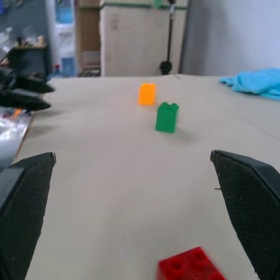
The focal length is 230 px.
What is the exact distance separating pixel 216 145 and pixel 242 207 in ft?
0.934

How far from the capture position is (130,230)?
0.201 m

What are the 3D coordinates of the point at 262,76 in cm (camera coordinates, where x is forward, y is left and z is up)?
(62.0, -32.0, 16.7)

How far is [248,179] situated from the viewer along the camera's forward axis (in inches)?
3.11

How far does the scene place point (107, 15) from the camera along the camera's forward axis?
1.074 m

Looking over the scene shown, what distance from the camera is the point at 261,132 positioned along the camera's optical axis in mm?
407

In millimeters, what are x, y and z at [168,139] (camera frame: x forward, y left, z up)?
(359, -44, 1)

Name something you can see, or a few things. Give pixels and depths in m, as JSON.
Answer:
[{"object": "red cube", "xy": [190, 265], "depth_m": 0.138}]

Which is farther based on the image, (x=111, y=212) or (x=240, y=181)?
(x=111, y=212)

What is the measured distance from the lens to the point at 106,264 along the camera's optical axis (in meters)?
0.170

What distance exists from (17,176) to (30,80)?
0.401m

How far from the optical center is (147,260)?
0.574 feet

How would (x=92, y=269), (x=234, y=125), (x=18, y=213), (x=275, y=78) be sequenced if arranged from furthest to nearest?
1. (x=275, y=78)
2. (x=234, y=125)
3. (x=92, y=269)
4. (x=18, y=213)

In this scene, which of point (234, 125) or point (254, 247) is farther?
point (234, 125)

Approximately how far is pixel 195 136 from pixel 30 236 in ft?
1.086

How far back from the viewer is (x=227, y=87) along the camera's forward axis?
69.0 cm

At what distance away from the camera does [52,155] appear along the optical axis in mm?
101
